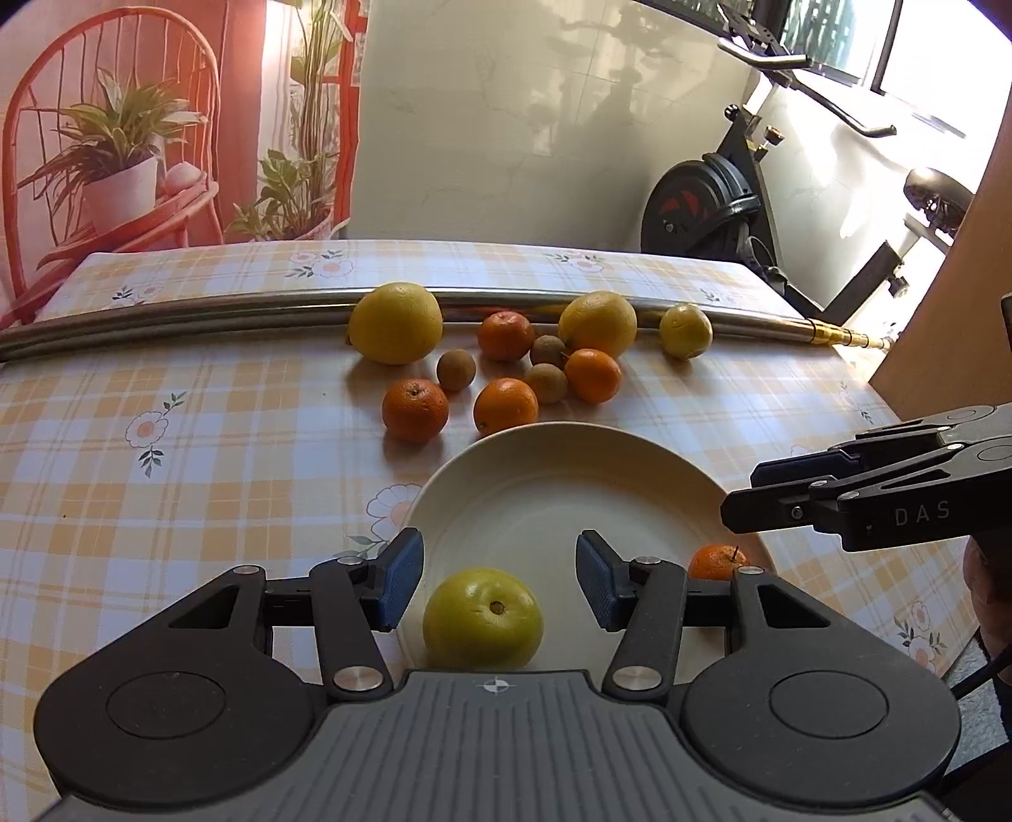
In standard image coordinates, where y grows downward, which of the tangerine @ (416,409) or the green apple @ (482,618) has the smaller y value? the tangerine
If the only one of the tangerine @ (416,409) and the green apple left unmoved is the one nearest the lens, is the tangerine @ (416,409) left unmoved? no
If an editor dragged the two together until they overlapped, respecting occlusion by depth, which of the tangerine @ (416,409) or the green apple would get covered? the tangerine
